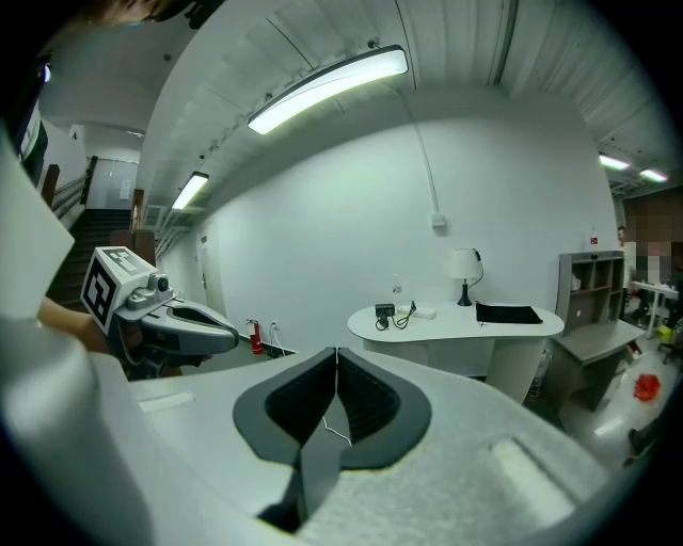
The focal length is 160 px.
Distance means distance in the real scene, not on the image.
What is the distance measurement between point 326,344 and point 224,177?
9.666ft

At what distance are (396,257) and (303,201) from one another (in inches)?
40.63

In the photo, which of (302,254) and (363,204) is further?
(302,254)

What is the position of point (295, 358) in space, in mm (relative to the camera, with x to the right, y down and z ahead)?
(-28, 54, 89)

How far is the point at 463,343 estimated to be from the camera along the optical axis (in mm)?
977

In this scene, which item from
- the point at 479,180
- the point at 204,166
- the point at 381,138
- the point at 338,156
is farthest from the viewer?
the point at 204,166

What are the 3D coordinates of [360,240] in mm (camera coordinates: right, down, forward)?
(158, -238, 1289)

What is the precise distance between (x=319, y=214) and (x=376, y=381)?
4.879 feet

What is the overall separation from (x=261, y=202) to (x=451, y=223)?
6.505 ft

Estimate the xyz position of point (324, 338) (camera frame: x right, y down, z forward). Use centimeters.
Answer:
(-15.8, 69.3, 154.2)

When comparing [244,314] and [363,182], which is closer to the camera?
[363,182]

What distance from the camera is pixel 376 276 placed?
4.128 ft

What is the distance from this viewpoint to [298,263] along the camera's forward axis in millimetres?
1596

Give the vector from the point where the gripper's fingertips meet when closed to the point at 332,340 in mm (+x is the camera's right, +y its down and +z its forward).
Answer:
(-74, 645, 1397)

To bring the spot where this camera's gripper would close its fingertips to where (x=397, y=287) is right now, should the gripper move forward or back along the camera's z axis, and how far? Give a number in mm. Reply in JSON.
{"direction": "forward", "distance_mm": 945}

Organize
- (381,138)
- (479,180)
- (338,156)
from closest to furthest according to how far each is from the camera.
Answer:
(479,180)
(381,138)
(338,156)

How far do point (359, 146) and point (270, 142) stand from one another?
119.6cm

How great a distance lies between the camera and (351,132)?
121.0 cm

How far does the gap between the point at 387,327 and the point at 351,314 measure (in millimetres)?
613

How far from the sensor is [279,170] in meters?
1.62

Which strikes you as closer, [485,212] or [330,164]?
[485,212]

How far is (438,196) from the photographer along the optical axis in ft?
3.26

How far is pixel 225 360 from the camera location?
5.508 ft

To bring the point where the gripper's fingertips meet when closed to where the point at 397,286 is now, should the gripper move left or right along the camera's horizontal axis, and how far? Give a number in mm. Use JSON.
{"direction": "right", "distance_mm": 391}

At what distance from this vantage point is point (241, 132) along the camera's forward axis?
1287 millimetres

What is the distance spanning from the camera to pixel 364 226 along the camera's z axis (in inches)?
49.63

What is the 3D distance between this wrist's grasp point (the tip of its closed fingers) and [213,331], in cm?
13.0
